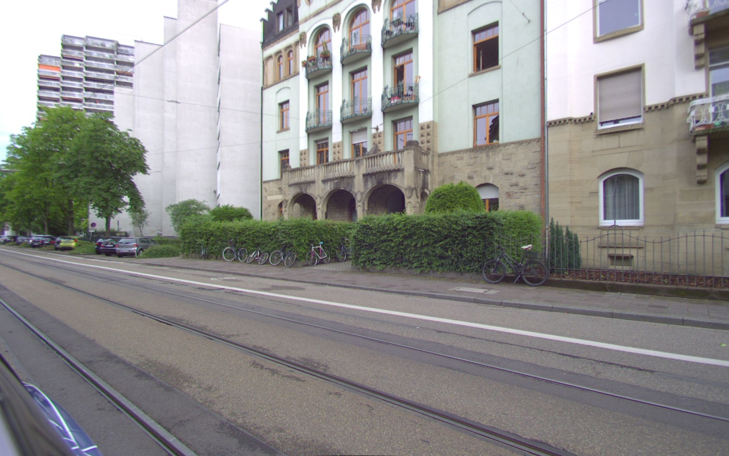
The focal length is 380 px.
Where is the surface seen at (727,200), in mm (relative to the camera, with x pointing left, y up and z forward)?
(-12221, 839, 12558)

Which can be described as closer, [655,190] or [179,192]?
[655,190]

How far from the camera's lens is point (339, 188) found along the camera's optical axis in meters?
20.7

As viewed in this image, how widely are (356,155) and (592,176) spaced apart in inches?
517

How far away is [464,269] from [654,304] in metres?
4.85

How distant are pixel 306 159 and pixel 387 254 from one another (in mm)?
13145

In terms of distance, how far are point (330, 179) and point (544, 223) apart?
37.5ft

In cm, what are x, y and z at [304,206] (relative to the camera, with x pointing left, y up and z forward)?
(351, 125, 2465)

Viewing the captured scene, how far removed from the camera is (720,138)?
471 inches

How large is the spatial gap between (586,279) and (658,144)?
746 cm

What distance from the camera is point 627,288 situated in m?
8.84

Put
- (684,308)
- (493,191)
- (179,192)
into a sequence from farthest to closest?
(179,192)
(493,191)
(684,308)

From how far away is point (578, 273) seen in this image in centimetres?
1055

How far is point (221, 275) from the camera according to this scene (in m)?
14.3

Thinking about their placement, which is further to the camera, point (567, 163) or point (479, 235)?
point (567, 163)

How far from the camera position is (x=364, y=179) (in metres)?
19.3

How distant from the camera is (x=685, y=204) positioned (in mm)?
12507

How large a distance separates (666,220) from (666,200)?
2.23ft

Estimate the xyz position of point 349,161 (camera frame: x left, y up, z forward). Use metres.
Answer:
(0.50, 3.35, 20.09)

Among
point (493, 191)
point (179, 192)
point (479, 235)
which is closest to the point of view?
point (479, 235)

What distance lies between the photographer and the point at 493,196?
1724cm

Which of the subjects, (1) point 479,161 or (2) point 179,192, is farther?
(2) point 179,192

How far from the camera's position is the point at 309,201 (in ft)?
80.0
